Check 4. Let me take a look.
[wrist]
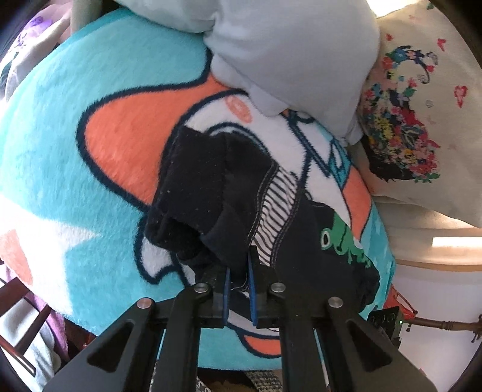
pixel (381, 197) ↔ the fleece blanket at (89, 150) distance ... 54cm
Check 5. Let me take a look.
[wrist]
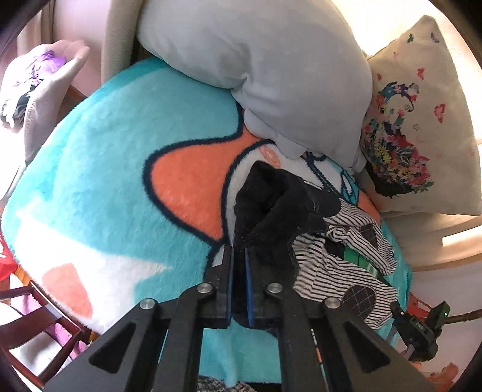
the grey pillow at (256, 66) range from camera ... 16cm
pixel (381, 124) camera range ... 20cm
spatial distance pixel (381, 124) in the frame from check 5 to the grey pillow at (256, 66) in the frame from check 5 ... 20cm
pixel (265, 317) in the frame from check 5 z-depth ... 6cm
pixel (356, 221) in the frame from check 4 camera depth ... 30cm
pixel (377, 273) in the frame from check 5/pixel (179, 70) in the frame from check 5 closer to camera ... pixel (179, 70) in the frame from check 5
